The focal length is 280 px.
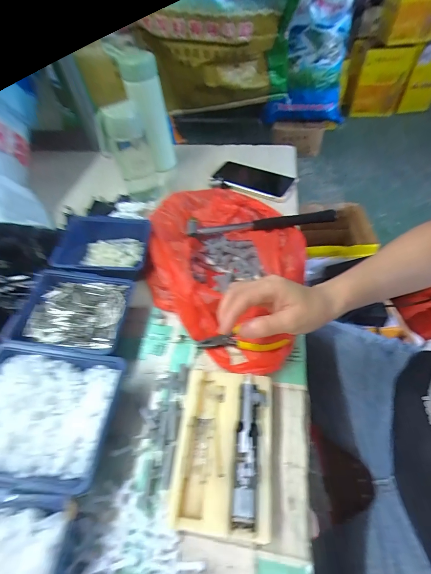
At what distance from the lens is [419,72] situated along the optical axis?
6.632 ft

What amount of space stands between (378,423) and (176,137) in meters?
1.855

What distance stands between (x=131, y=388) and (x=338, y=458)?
36.3 centimetres

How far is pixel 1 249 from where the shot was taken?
418mm

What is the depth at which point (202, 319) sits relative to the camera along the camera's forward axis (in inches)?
14.22

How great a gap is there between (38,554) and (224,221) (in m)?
0.430

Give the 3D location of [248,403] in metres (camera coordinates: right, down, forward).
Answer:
(0.034, 0.120, 0.287)

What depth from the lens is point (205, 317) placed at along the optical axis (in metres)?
0.362

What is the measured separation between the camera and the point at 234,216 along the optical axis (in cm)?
46.5

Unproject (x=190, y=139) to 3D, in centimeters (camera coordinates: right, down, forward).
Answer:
(-16.1, -94.8, 179.5)

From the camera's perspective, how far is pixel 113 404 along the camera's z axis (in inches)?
11.44

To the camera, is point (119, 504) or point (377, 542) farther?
point (377, 542)

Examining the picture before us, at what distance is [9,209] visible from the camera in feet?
1.379

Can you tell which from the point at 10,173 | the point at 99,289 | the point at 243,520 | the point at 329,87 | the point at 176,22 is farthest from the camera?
the point at 329,87

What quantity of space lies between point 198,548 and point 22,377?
232mm

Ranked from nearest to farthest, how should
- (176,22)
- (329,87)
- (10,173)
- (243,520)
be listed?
(243,520) < (10,173) < (176,22) < (329,87)

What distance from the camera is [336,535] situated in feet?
1.180

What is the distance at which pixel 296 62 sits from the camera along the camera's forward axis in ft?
4.778

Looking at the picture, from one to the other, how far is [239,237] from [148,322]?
19.5 cm

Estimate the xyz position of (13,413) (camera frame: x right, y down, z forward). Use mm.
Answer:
(-195, 122, 271)

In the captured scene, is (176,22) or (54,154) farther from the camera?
(54,154)

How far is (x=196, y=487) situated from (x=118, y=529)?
7.4cm

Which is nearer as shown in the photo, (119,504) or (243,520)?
(243,520)
